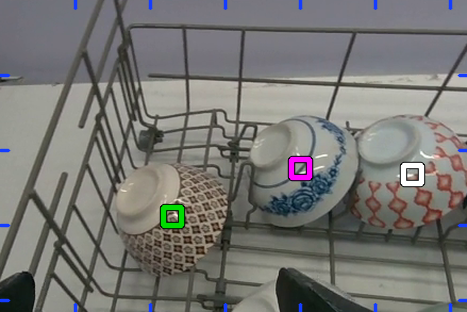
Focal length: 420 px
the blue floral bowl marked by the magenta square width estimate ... 9.4 centimetres.
